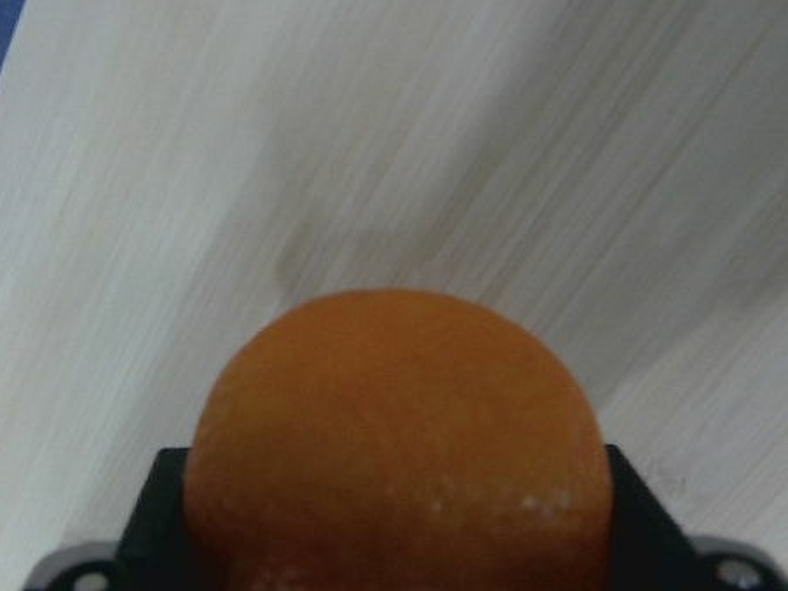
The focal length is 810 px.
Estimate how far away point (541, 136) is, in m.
0.183
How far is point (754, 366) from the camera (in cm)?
20.0
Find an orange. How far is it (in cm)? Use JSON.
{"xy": [396, 452], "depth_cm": 11.3}
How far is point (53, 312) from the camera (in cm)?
20.8
